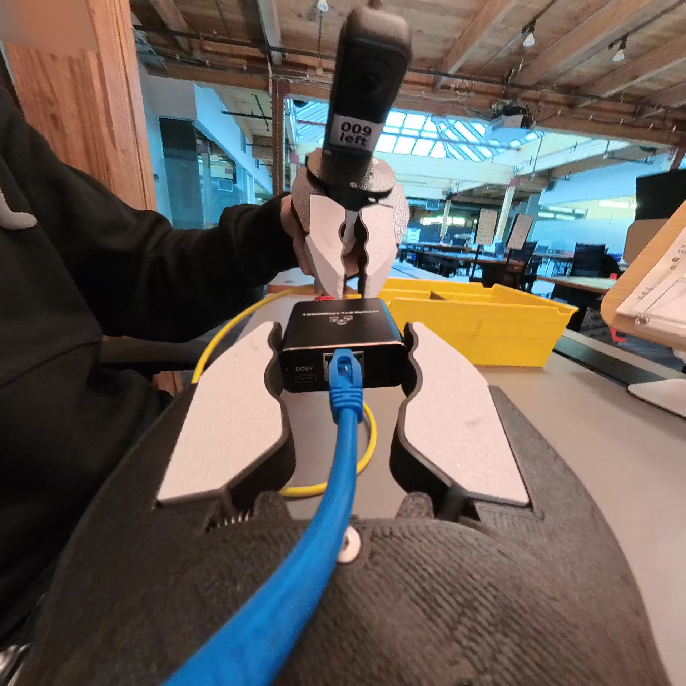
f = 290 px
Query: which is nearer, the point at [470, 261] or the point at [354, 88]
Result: the point at [354, 88]
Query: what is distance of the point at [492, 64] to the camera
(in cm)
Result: 428.8 centimetres
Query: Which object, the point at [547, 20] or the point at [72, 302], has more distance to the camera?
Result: the point at [547, 20]
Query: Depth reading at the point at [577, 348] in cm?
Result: 57.6 centimetres
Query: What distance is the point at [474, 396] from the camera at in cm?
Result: 8.6 centimetres
